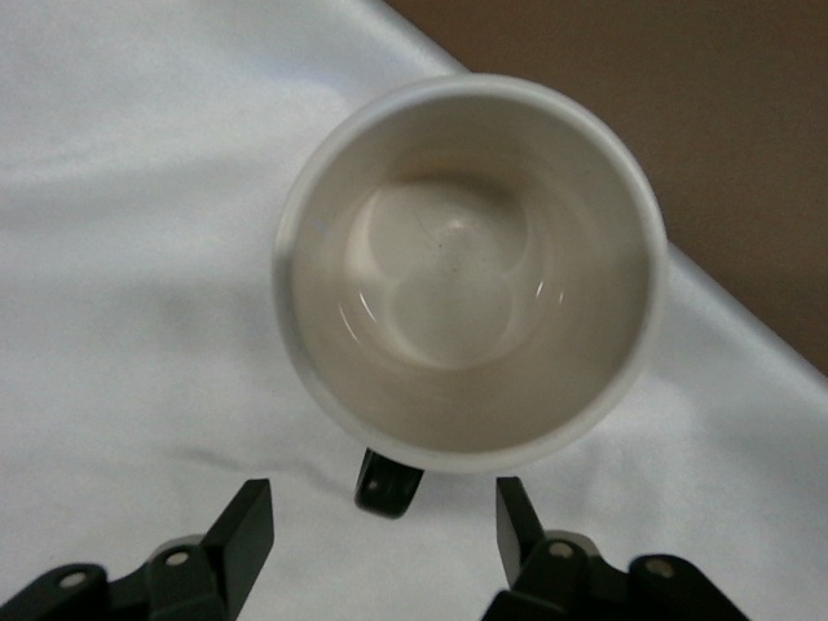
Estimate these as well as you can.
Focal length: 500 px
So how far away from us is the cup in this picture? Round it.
8 in
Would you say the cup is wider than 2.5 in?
Yes
